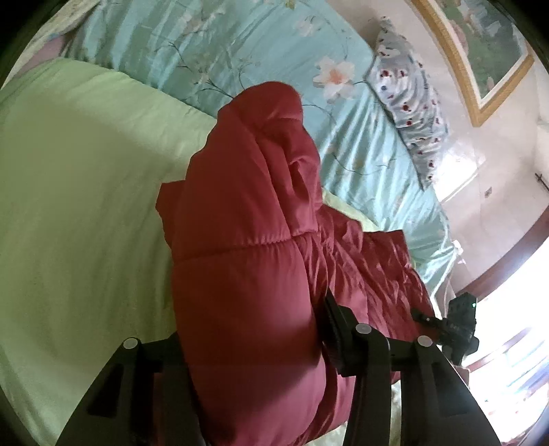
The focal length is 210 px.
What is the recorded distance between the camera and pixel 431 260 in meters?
1.03

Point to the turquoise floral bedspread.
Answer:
[213,45]

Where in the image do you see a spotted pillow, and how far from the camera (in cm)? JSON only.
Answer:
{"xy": [412, 100], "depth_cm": 45.9}

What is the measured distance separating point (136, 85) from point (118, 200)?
10.74 inches

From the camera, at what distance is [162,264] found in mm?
204

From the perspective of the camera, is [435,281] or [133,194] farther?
[435,281]

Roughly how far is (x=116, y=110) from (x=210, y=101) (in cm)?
19.8

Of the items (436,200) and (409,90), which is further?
(436,200)

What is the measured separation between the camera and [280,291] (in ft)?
0.26

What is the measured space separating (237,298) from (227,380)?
3.1cm

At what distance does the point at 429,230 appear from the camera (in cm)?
98.7

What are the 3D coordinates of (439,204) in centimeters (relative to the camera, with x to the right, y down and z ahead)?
(94.7, -14.8, 95.1)

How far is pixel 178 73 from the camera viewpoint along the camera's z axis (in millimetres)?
312

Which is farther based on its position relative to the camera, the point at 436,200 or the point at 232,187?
the point at 436,200

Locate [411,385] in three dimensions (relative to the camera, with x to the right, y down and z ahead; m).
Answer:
(0.050, 0.056, 0.051)

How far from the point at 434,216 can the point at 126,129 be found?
4.391ft

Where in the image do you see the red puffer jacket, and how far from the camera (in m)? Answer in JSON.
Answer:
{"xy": [247, 247], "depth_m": 0.080}

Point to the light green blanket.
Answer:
[76,192]

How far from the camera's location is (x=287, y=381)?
69 millimetres

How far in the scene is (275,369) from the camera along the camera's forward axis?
0.07m

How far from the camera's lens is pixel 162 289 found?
7.65 inches
